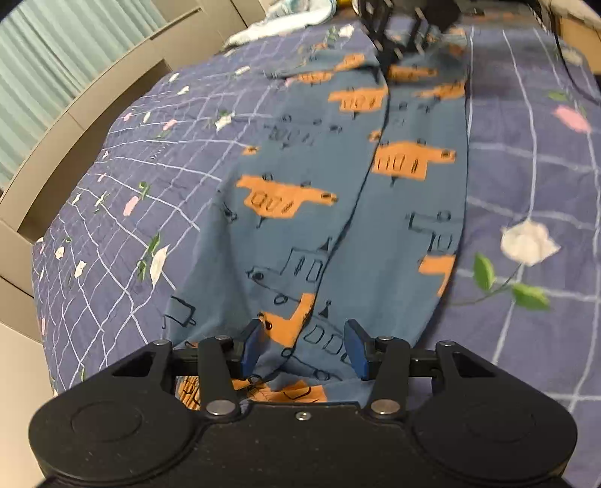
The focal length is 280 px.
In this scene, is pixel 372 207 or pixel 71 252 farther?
pixel 71 252

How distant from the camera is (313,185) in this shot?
0.258 metres

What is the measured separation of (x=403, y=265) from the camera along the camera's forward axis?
19.1 centimetres

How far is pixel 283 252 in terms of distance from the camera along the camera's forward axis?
227 mm

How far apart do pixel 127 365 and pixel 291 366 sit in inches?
4.80

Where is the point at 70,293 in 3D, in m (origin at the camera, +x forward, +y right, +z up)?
(0.390, -0.441, -0.067)

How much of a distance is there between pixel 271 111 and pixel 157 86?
0.926 metres

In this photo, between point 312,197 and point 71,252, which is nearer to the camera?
point 312,197

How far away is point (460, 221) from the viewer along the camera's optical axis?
0.628 feet

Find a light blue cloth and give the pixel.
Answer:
(284, 11)

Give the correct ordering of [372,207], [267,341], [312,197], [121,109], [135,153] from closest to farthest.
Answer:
[267,341], [372,207], [312,197], [135,153], [121,109]

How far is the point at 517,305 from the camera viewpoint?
14.2 cm

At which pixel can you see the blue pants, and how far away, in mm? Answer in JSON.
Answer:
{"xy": [337, 210], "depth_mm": 234}

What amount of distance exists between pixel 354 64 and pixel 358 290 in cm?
33.6

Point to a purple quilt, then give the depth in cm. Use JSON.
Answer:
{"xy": [533, 157], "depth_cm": 17.9}

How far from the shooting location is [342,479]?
1.50 inches

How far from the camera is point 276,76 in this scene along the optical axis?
44.0 cm

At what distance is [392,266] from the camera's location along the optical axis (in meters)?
0.194

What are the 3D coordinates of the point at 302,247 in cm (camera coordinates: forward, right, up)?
(22.4, -0.1, 0.8)

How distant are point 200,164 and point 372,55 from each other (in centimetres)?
32.6
